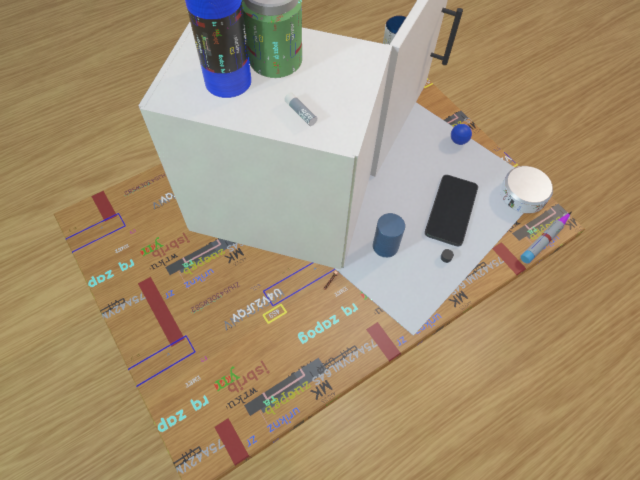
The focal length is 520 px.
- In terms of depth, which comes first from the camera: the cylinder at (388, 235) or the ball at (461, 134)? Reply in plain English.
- Out of the cylinder at (388, 235) and the ball at (461, 134), closest to the camera is the cylinder.
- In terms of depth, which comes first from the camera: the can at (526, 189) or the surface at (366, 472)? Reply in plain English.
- Out of the can at (526, 189) and the surface at (366, 472), closest to the camera is the can at (526, 189).
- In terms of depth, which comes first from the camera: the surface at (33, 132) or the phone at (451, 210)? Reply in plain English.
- Out of the surface at (33, 132) and the phone at (451, 210), closest to the camera is the phone at (451, 210).
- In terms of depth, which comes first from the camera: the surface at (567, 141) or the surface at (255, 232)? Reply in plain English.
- Out of the surface at (567, 141) and the surface at (255, 232), closest to the camera is the surface at (255, 232).
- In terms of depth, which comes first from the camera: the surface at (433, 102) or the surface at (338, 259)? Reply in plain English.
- Out of the surface at (433, 102) and the surface at (338, 259), closest to the camera is the surface at (338, 259).
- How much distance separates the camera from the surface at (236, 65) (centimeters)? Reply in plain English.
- From the viewpoint of this photo, the surface at (236, 65) is 61.2 cm away.
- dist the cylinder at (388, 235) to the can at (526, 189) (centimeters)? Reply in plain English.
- Going straight from the cylinder at (388, 235) to the can at (526, 189) covers 28.4 cm.
